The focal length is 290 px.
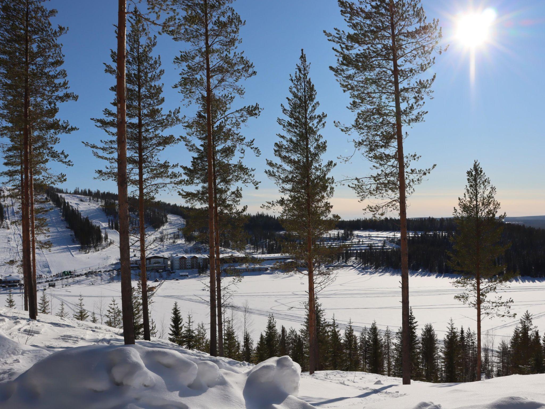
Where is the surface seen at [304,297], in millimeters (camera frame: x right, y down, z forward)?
(5798, 17101, 53844)

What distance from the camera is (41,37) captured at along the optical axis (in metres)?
10.6

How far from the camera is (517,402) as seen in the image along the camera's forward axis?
3.30m

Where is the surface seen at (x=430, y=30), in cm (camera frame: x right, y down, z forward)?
(453, -497, 838)

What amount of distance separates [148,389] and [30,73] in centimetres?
1206

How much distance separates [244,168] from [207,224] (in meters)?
2.78

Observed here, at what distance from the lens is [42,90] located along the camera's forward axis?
10922 millimetres

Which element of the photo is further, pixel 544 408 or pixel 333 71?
pixel 333 71

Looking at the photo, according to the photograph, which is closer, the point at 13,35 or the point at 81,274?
the point at 13,35

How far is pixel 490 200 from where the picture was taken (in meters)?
13.7

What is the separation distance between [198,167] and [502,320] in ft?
169

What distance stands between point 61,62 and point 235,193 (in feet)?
26.6

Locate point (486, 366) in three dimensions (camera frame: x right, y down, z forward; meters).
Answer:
(24.52, 18.62, 33.62)

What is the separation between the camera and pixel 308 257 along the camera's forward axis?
11.3 meters

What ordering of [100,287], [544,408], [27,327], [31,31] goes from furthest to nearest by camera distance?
[100,287]
[31,31]
[27,327]
[544,408]

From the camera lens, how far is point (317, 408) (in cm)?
445

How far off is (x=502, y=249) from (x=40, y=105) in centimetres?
2046

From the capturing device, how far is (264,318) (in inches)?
1663

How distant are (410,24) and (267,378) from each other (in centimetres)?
980

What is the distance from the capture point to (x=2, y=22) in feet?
33.0

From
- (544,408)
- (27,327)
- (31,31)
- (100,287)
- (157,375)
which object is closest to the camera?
(544,408)

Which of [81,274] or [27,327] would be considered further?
[81,274]

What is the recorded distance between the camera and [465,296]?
45.8 feet
